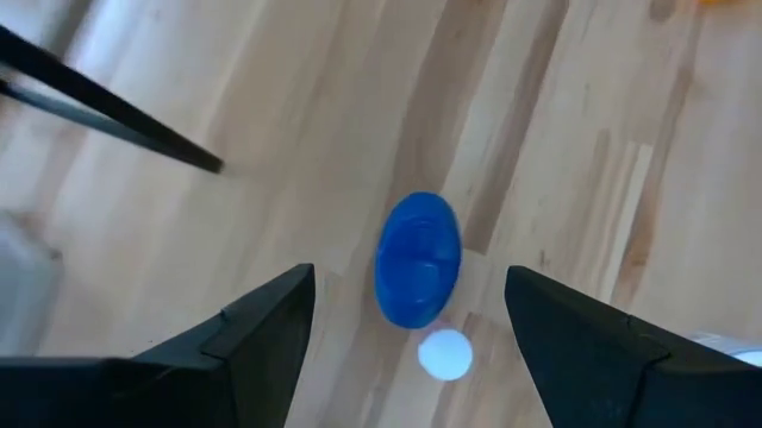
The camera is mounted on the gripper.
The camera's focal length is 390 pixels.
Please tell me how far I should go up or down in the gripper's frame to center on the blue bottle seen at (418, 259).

Down: 2.6 cm.

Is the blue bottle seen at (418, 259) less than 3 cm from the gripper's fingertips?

No.

